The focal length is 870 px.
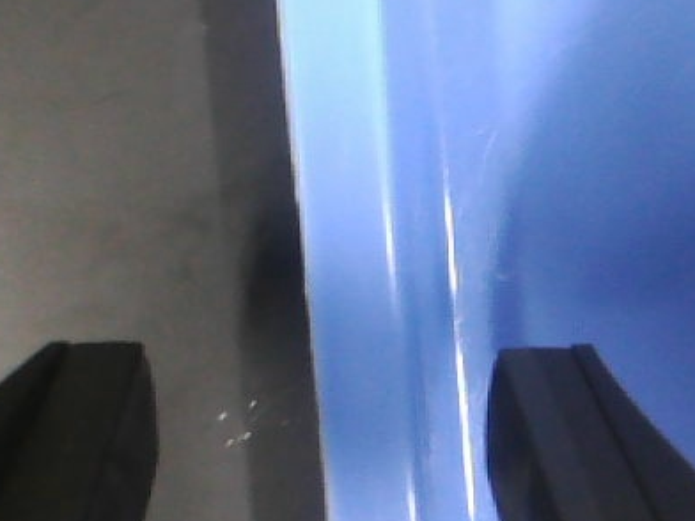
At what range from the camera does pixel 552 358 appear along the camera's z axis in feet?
0.346

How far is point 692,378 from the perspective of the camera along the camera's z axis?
0.163 metres

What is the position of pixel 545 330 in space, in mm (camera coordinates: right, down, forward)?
(35, 12, 158)

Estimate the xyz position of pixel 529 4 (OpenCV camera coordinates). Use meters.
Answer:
(0.032, -0.045, 0.150)

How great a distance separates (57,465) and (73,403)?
10mm

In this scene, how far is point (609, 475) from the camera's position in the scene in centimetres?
8.7

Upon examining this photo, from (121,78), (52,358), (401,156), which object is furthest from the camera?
(121,78)

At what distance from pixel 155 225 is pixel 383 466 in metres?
0.064

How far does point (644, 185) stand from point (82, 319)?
0.107 m

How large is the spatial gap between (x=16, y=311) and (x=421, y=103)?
3.50 inches

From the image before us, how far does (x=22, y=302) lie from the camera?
17.1 cm

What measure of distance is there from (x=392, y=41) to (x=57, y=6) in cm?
6.5

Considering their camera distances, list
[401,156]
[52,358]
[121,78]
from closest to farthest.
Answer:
[52,358] < [401,156] < [121,78]

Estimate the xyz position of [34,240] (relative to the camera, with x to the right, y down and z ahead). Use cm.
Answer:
(-6.1, -0.4, 17.0)

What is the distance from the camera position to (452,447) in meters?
0.172

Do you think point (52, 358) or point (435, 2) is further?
point (435, 2)

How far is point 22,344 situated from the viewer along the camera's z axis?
172 millimetres

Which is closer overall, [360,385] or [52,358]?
[52,358]

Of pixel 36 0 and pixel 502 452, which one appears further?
pixel 36 0

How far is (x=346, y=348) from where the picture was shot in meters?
0.138

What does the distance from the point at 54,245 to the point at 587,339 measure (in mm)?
102

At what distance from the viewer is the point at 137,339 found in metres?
0.171

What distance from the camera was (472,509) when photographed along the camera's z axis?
0.582ft
